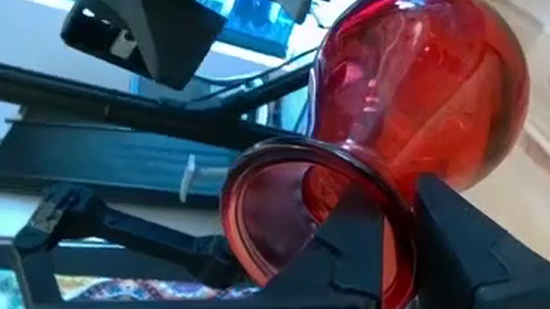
If I'm looking through this camera, how far away is the surface at (506,124) in cm? A rough figure will do.
Approx. 13 cm
what is distance of the surface at (290,75) to the camera
(Unit: cm) A rough figure will do.
Approx. 65 cm
For the surface at (191,171) and the surface at (527,40), how much farther from the camera is the first in cm? A rough figure will do.
Approx. 205 cm
What distance separates the surface at (122,169) from the surface at (218,113) in cm? A rough figure will do.
Approx. 266 cm
